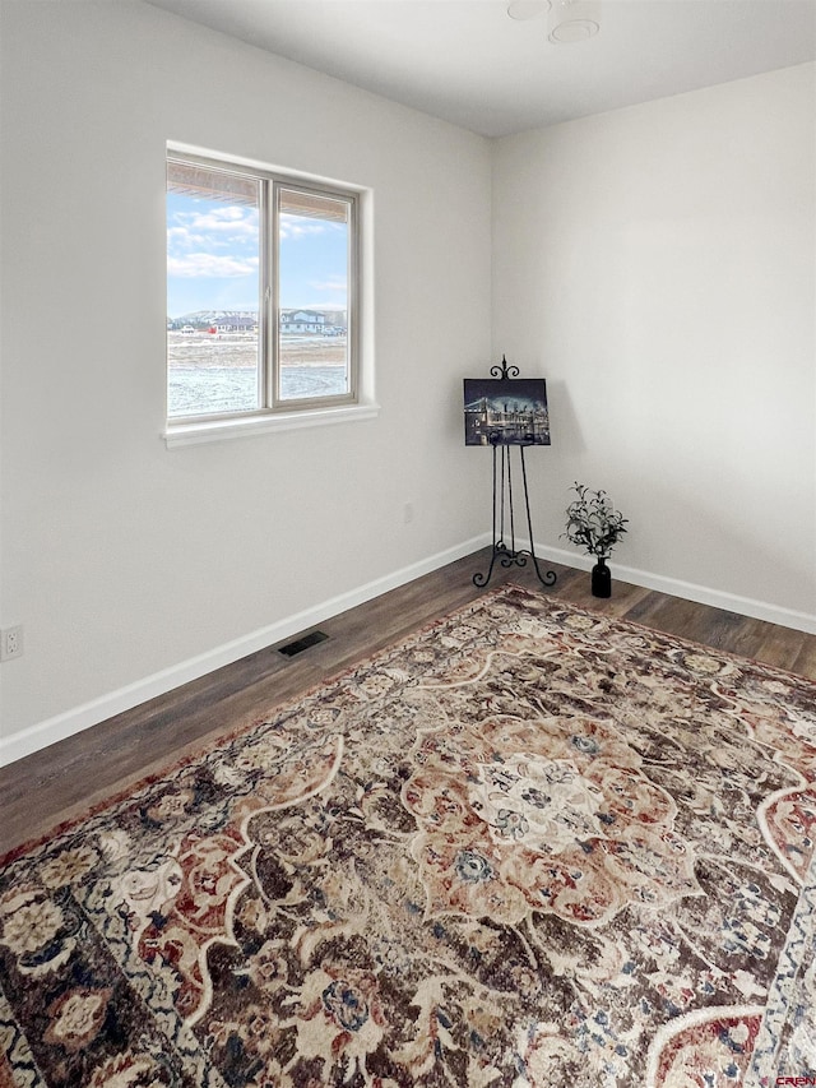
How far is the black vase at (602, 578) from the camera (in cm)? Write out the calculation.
Endpoints: (601, 557), (601, 599)
Real size ≈ 24.6 cm
Apparent size = 599 - 557 = 42 px
Focal length ≈ 710 px
Distance from the camera = focal length · real size / apparent size = 710 · 24.6 / 42 = 415.9 cm
